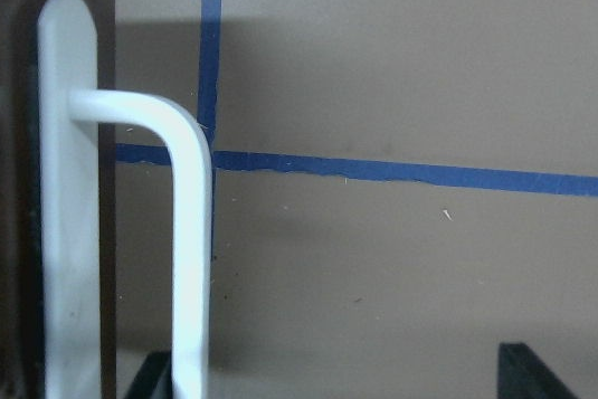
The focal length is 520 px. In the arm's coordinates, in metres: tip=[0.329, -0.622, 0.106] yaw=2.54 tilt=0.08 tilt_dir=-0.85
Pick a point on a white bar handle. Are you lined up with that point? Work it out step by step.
White bar handle: pixel (73, 105)
Where the gripper would land: (338, 266)
Gap right in the image: about -0.063 m
Gap up in the image: about 0.078 m
Image right, in the arm's axes = (cos(yaw), sin(yaw)) = (cos(2.54), sin(2.54)) = (-0.824, 0.566)
Image up, in the arm's axes = (-sin(yaw), cos(yaw)) = (-0.566, -0.824)
Move = gap right * image right + gap up * image up = -0.063 * (-0.824, 0.566) + 0.078 * (-0.566, -0.824) = (0.008, -0.100) m
Target = tip + move = (0.329, -0.622) + (0.008, -0.100) = (0.337, -0.722) m
Length of the move = sqrt(0.008^2 + (-0.100)^2) = 0.100 m
Lined up (within 0.02 m)? 0.100 >= 0.02, so no
